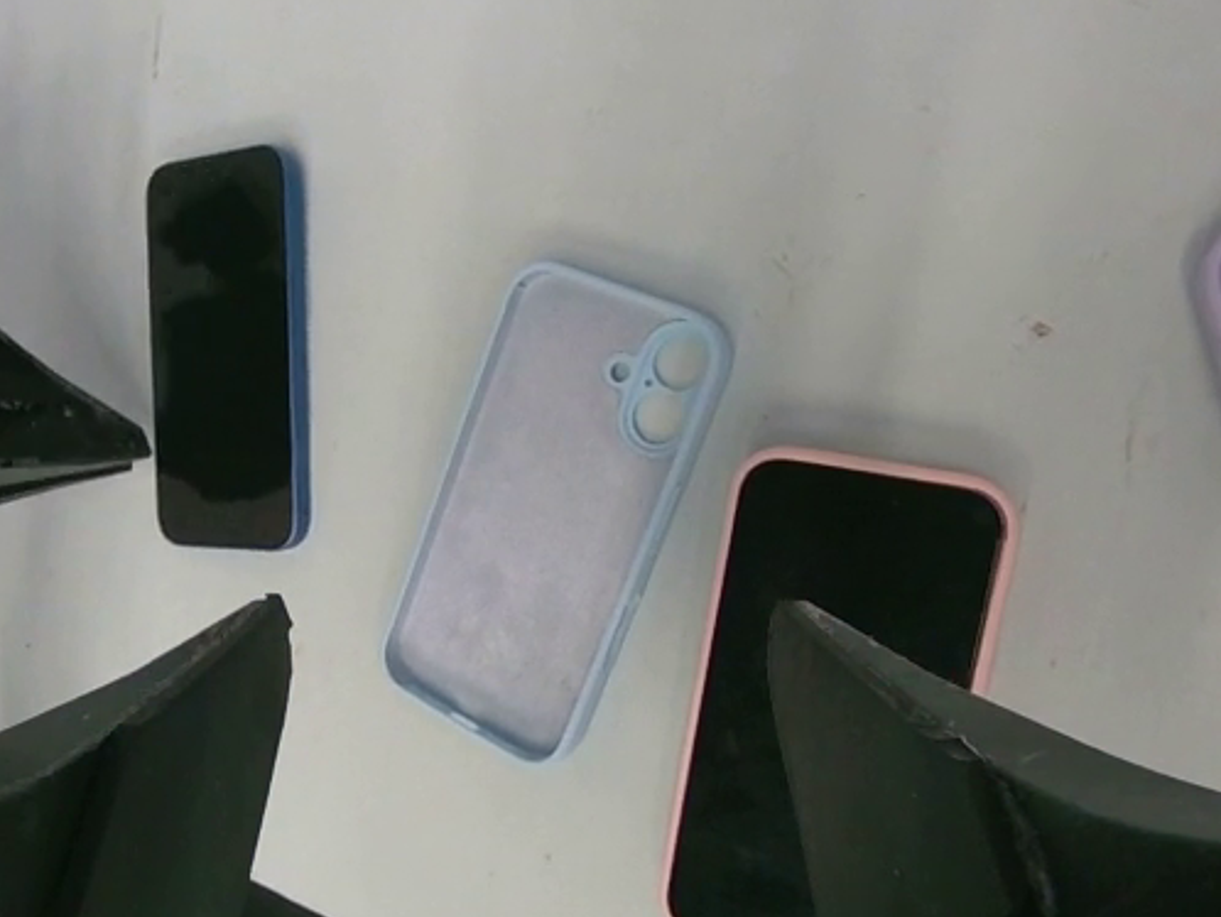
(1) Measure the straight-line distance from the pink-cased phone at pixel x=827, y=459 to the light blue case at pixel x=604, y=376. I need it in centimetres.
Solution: 7.6
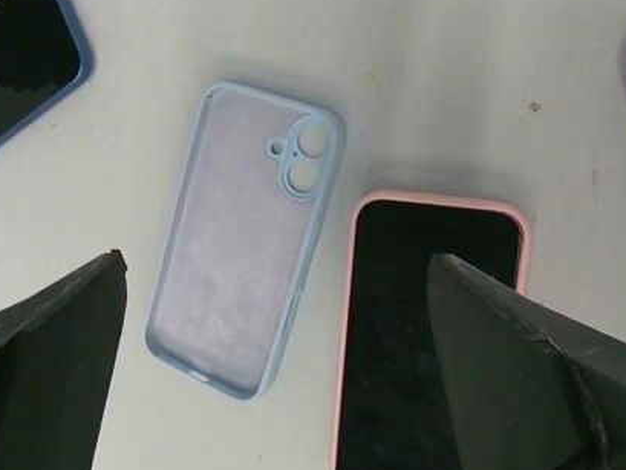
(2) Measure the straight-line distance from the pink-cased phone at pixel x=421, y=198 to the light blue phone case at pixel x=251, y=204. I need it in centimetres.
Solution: 8.7
